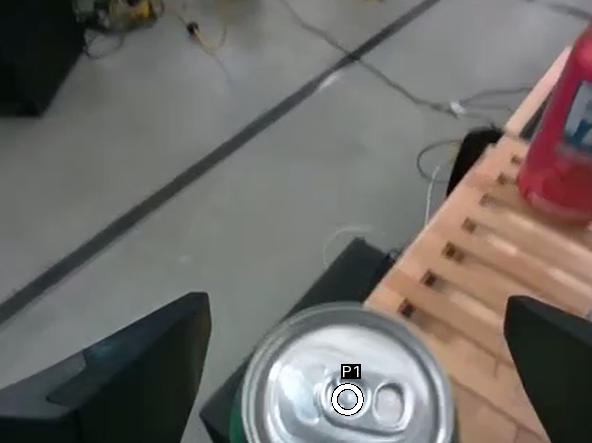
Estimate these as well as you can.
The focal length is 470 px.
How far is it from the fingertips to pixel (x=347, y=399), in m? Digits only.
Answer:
0.025
